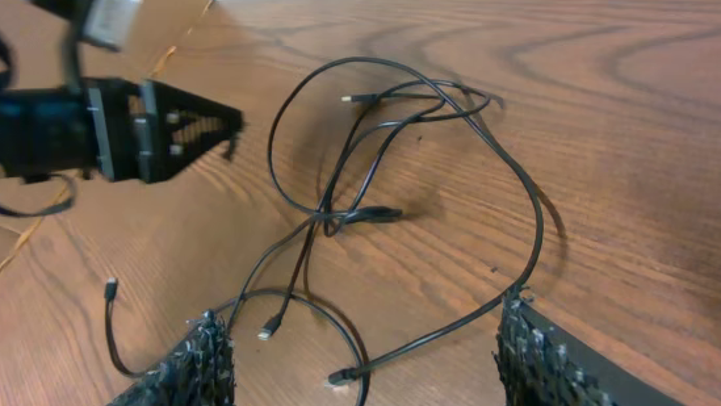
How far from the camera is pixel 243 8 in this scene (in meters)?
0.788

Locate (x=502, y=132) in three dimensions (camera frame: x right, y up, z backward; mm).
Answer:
(124, 62, -374)

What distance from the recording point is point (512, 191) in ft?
1.125

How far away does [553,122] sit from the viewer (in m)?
0.354

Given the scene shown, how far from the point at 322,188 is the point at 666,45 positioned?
324 mm

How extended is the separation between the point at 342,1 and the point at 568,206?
461 millimetres

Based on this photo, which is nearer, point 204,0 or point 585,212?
point 585,212

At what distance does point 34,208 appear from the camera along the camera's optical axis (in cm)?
77.1

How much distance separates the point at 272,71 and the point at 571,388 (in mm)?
615

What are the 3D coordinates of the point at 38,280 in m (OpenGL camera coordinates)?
(-0.518, -0.125, -0.672)

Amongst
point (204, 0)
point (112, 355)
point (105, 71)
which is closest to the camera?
point (112, 355)

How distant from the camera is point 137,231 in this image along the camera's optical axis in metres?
0.594

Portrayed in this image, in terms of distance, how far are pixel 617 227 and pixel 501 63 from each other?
19.7 centimetres

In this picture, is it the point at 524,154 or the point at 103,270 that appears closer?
the point at 524,154

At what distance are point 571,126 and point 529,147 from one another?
3.5 cm

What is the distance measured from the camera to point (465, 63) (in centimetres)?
43.5

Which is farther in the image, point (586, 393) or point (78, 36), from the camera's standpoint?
point (78, 36)

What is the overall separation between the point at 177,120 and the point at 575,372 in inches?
10.92

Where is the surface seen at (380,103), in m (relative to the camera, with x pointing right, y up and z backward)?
(0.022, 0.110, -0.470)

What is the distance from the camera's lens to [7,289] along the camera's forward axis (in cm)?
71.3

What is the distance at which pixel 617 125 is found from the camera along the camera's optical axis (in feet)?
1.069

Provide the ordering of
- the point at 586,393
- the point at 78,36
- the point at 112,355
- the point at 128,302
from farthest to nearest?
the point at 128,302, the point at 112,355, the point at 78,36, the point at 586,393

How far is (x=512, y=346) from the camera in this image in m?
0.088
